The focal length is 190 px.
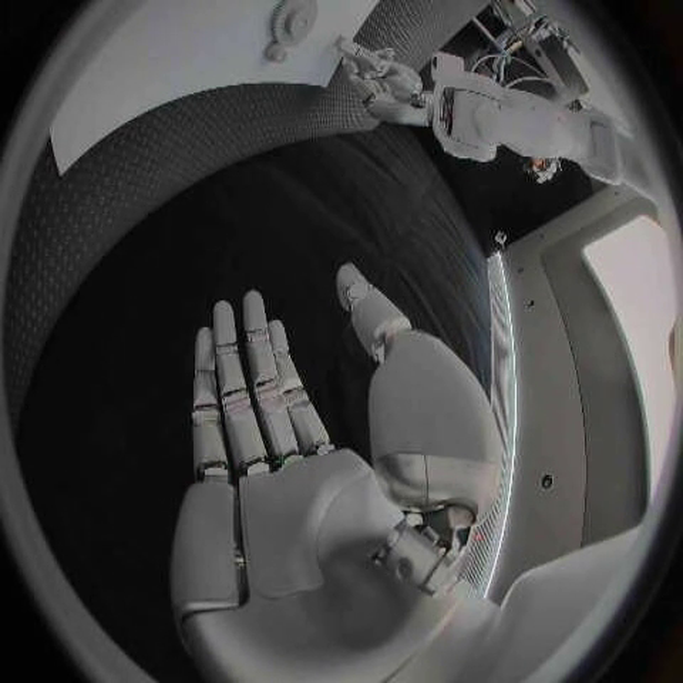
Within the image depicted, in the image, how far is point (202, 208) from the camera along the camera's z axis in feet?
0.679

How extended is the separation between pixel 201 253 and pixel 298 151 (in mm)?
292

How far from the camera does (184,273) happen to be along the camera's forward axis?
190 mm

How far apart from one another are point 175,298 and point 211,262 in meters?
0.062

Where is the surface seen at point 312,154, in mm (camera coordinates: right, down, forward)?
(-56, -352, 368)

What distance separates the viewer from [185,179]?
17.3cm

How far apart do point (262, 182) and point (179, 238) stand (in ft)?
0.545

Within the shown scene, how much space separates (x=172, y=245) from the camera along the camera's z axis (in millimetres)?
179

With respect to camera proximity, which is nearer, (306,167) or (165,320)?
(165,320)

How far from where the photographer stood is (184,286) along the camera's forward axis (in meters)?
0.189

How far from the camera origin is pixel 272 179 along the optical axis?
0.293 meters

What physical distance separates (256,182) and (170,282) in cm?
19.8

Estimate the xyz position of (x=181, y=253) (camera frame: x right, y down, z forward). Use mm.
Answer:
(-199, -89, 187)

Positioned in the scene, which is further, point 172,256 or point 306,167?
point 306,167

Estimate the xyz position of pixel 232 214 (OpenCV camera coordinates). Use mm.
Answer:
(-157, -154, 240)

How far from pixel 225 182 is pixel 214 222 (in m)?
0.064

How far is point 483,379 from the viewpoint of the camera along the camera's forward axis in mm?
1336

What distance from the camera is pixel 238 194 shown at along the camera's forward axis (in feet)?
0.810

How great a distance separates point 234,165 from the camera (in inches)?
9.38

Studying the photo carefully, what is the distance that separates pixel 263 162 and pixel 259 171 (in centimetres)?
2.2
